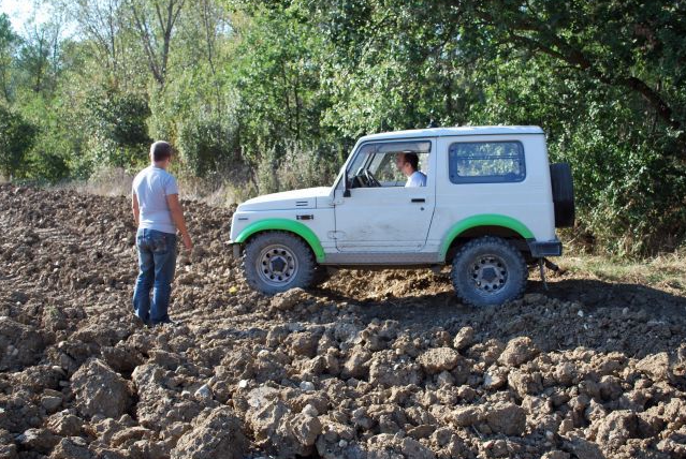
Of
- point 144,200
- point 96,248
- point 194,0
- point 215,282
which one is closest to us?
point 144,200

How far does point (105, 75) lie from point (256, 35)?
9115 mm

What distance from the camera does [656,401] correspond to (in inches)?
231

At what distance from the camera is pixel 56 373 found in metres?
6.33

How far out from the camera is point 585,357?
21.4 ft

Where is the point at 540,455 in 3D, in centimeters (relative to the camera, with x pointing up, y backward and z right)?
(-156, -528, 136)

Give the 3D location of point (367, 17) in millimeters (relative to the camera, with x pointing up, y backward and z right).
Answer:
(3109, -11270, 364)

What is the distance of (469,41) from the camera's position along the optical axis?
34.1 feet

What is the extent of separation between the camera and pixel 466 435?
5.44 metres

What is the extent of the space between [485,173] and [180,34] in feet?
88.4

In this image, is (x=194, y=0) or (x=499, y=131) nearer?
(x=499, y=131)

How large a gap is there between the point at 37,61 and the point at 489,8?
43433 mm

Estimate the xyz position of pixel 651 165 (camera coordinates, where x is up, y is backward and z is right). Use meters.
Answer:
(0.92, -10.98, 4.45)

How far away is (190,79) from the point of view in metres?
20.8

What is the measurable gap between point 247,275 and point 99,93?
1479 centimetres

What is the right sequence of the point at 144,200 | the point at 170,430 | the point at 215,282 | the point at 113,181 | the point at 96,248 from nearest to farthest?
the point at 170,430, the point at 144,200, the point at 215,282, the point at 96,248, the point at 113,181

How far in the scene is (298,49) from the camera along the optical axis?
17.5m

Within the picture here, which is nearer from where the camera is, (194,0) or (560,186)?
(560,186)

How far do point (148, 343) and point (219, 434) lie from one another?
2047 mm

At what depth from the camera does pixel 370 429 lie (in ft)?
18.1

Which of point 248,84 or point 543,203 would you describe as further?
point 248,84

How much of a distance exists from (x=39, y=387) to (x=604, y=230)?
8.17 meters

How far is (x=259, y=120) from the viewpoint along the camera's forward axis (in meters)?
18.4
